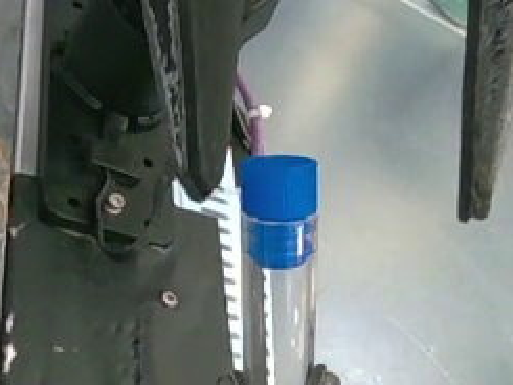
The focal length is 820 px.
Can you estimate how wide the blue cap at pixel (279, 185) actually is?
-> 0.5 in
